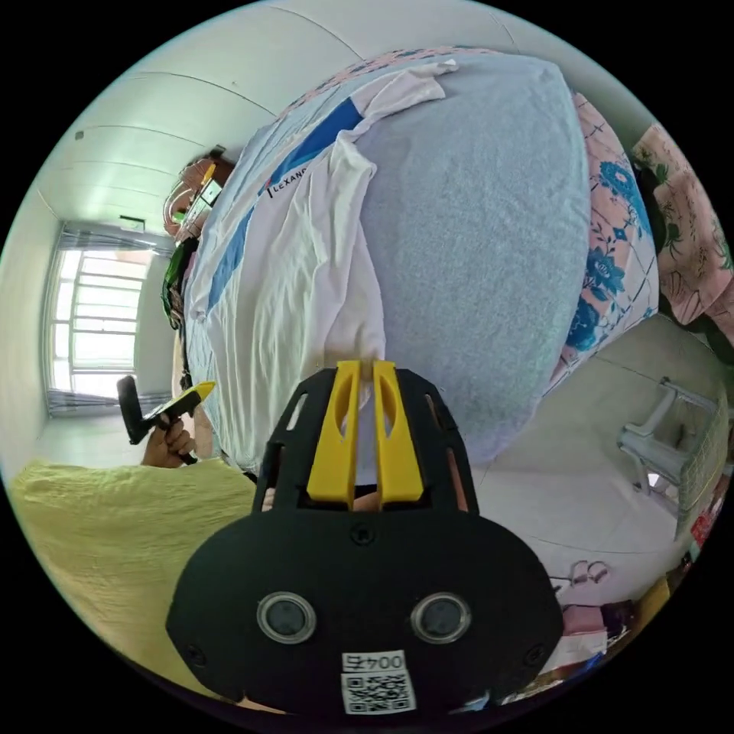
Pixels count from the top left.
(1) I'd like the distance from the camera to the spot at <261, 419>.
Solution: around 34.6 centimeters
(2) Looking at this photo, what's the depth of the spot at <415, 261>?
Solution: around 20.1 centimeters
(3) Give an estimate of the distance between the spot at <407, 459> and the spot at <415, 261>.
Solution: around 19.9 centimeters
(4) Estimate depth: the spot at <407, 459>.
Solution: around 6.9 centimeters
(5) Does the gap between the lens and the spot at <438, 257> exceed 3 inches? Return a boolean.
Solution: true
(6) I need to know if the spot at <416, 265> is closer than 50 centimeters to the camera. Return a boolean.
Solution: true
